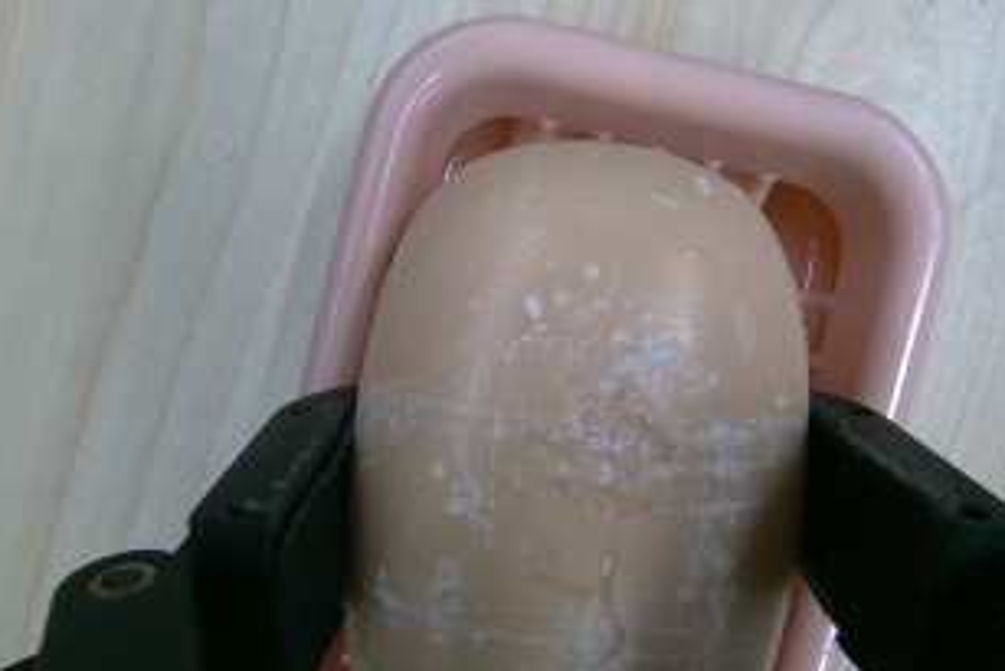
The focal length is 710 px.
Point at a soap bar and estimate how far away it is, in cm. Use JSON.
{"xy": [584, 443], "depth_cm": 7.5}
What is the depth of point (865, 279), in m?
0.110
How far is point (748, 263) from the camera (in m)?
0.081
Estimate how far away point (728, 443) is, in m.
0.077
